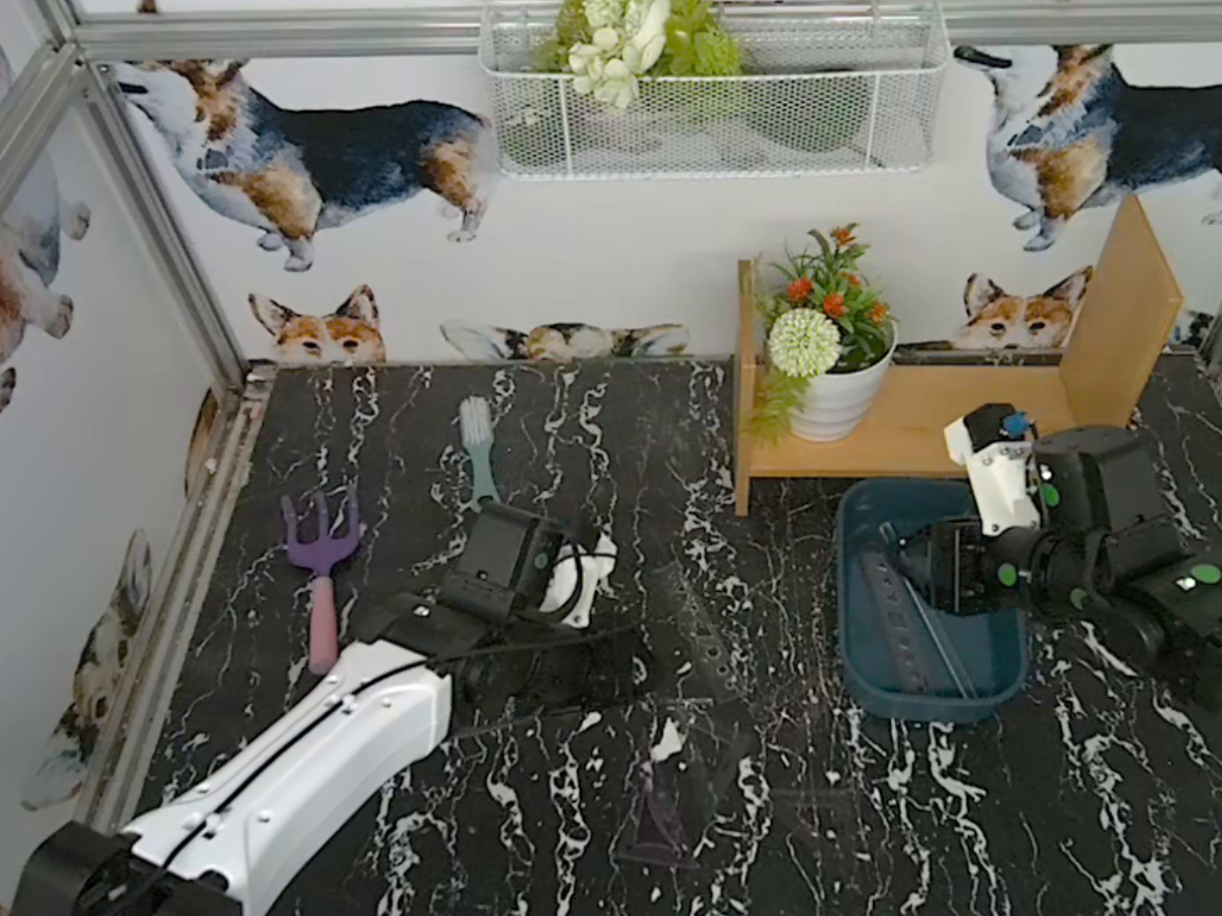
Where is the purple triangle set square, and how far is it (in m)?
(652, 834), 0.885 m
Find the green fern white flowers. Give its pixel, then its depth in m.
(626, 21), 0.814 m
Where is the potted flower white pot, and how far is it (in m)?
(828, 342), 0.934 m
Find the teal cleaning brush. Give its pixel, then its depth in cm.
(476, 412), 119.0 cm
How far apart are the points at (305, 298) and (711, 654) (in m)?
0.62
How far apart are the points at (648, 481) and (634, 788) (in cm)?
34.1
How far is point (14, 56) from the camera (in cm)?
88.1
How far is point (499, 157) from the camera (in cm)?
94.0
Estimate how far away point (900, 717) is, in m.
0.95
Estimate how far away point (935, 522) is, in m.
0.74
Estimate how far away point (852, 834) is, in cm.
88.5
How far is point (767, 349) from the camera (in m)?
0.92
